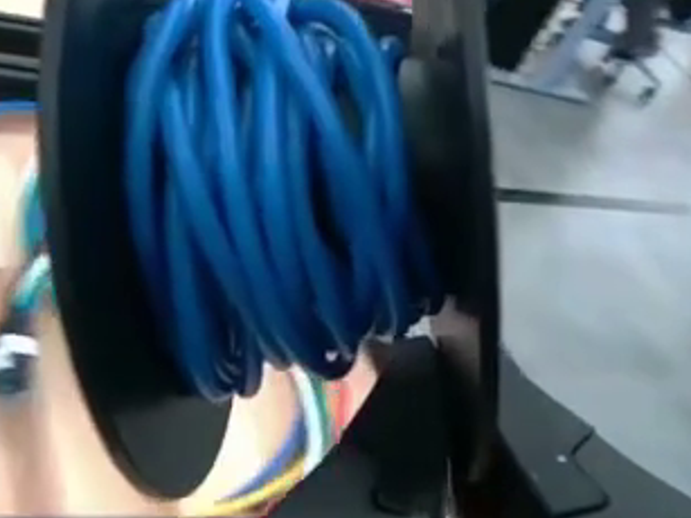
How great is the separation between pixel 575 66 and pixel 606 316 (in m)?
1.983

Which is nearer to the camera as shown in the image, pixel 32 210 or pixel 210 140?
pixel 210 140

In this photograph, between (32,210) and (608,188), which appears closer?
(32,210)

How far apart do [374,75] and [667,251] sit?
9.349ft

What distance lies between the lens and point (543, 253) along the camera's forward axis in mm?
2252

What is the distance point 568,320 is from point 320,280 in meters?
2.054

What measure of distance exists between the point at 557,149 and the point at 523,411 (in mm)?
2984

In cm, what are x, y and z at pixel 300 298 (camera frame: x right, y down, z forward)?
(-0.6, 0.5, 9.4)

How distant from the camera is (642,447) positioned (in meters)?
1.787

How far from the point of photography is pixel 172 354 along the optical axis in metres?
0.101

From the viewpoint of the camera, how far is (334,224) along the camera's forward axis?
92 millimetres

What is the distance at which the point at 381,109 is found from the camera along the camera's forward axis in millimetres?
90

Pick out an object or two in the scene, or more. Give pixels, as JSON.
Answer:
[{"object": "black spool", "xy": [106, 165]}]

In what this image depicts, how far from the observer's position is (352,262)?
0.092 metres

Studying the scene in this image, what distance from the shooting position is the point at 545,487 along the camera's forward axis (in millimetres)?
62

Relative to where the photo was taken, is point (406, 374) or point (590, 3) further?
point (590, 3)

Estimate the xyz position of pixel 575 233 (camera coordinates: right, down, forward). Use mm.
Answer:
(789, -90, 2447)

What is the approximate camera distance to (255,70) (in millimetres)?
94
